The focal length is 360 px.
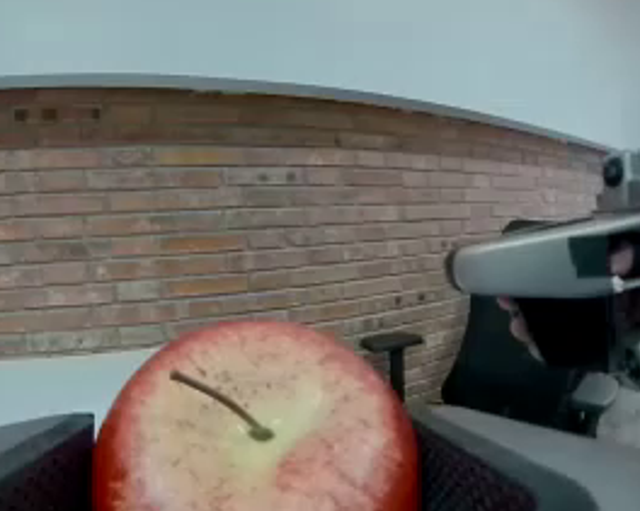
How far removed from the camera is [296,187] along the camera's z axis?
1.036m

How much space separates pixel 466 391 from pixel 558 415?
0.313m

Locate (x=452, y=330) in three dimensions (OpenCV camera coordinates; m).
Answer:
(0.520, 0.292, 1.411)

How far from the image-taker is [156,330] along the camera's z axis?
87.1 cm

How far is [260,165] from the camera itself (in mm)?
977

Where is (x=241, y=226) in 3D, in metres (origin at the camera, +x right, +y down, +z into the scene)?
(-0.211, -0.079, 0.964)

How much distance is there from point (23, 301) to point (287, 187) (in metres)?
0.761

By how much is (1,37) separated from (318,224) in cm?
93.7

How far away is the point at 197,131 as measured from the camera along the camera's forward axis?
88.4 cm

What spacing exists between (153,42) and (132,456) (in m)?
0.875

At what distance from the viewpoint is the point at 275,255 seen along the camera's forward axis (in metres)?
1.019

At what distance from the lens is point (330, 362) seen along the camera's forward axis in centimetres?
8.0

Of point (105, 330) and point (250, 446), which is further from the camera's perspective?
point (105, 330)

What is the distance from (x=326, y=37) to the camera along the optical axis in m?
0.893

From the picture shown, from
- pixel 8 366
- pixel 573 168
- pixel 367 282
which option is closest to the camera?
pixel 8 366

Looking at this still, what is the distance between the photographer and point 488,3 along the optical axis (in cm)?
121.0

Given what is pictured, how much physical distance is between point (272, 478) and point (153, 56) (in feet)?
2.845

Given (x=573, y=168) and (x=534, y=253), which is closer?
(x=534, y=253)

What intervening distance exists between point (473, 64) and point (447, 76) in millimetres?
165

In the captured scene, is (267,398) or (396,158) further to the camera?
(396,158)

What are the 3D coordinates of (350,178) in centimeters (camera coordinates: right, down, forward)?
(9.6, -23.9, 112.3)

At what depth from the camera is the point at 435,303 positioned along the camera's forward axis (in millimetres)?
1346

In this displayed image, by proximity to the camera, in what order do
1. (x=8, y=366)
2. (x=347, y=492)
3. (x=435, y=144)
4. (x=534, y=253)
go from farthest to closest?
1. (x=435, y=144)
2. (x=8, y=366)
3. (x=534, y=253)
4. (x=347, y=492)
